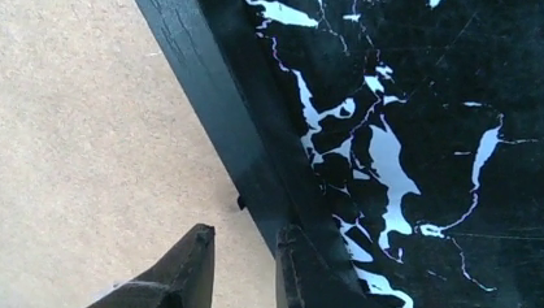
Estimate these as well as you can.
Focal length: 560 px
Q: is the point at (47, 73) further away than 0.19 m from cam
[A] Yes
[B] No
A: B
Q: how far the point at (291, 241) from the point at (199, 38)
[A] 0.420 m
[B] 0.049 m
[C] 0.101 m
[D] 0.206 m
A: B
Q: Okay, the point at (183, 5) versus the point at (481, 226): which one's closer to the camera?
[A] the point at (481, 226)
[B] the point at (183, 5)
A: B
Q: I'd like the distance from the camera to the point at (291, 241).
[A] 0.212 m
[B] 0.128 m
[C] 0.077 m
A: B
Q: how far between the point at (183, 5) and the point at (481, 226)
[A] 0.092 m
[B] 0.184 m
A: A
